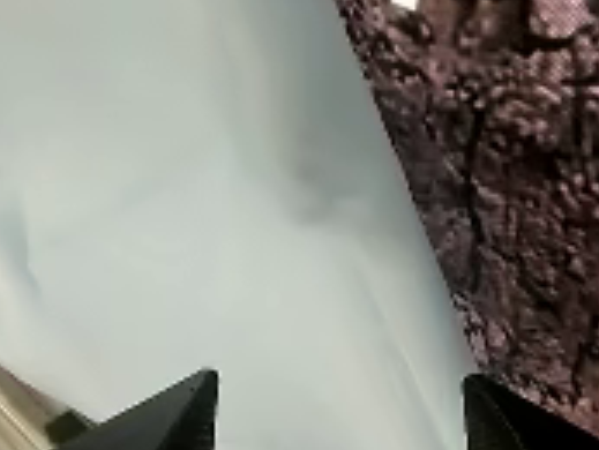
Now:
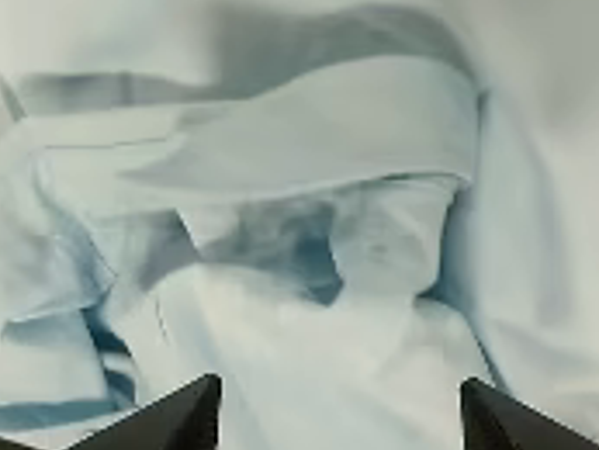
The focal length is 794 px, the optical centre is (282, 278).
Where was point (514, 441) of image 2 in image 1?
on the gripper
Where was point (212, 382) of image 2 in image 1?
on the gripper
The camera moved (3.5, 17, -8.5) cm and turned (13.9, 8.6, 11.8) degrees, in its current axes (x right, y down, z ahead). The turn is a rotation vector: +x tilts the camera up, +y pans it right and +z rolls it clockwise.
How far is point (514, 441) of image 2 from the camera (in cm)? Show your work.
In image 1: it moves with the camera, so can't triangulate
Depth by eye ≈ 13.4 cm
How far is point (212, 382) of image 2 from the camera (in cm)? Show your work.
In image 1: it moves with the camera, so can't triangulate
Depth by eye ≈ 16.3 cm
